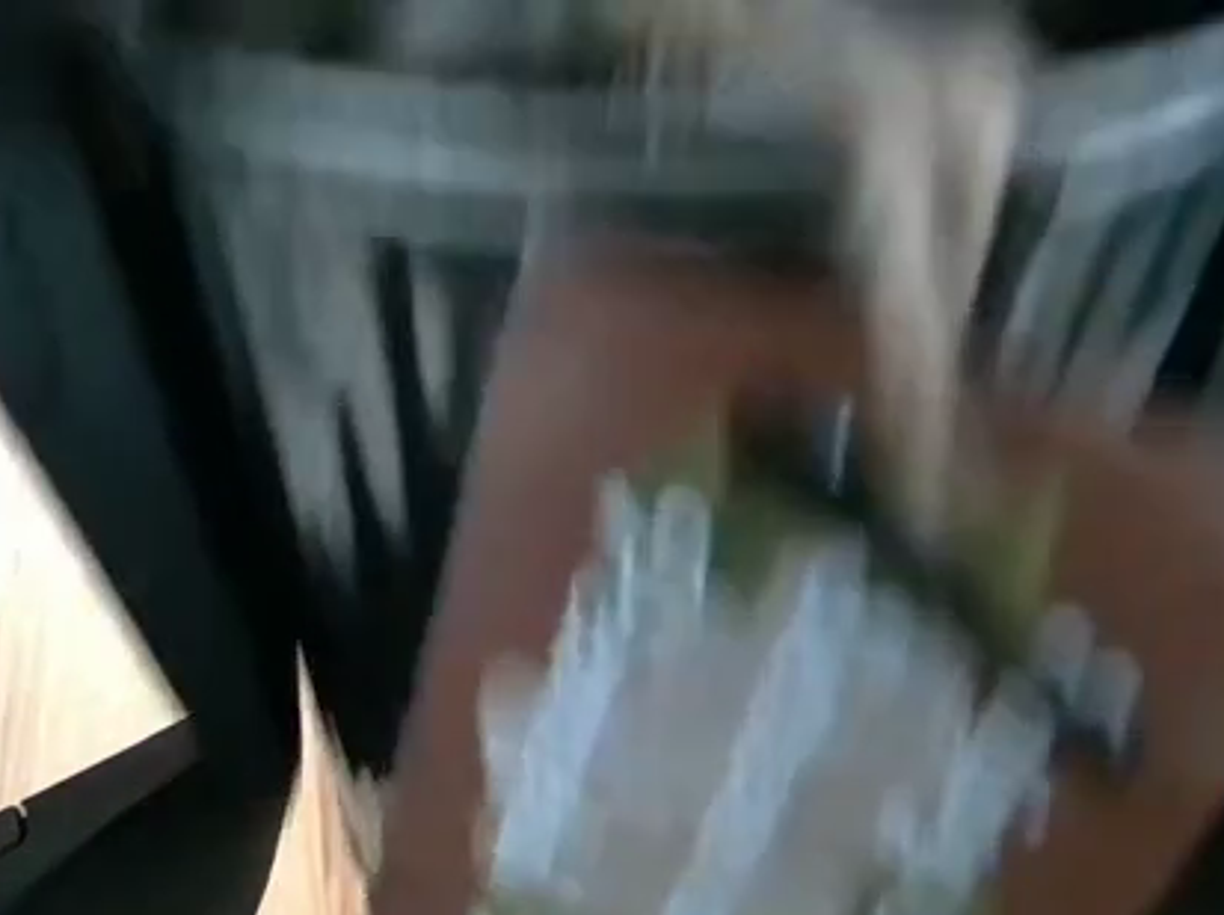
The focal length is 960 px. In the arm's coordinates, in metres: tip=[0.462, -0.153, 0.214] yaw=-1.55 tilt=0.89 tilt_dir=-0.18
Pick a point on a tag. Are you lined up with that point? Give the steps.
Tag: at (766, 682)
Where the gripper would land if lowered straight down: (623, 710)
Gap right in the picture ~ -0.007 m, ignoring height (the point only appears right of the landing spot because of the viewpoint)
Gap up in the picture ~ -0.015 m, ignoring height (the point only appears above the landing spot because of the viewpoint)
Picture right, in the arm's axes = (cos(yaw), sin(yaw)) = (cos(-1.55), sin(-1.55)) = (0.021, -1.000)
Picture up, in the arm's axes = (-sin(yaw), cos(yaw)) = (1.000, 0.021)
Move = gap right * picture right + gap up * picture up = -0.007 * (0.021, -1.000) + (-0.015) * (1.000, 0.021) = (-0.015, 0.007) m
Goal = tip + move = (0.462, -0.153) + (-0.015, 0.007) = (0.447, -0.146) m
Length of the move = sqrt((-0.015)**2 + 0.007**2) = 0.017 m
Lined up (within 0.02 m)? 0.017 < 0.02, so yes
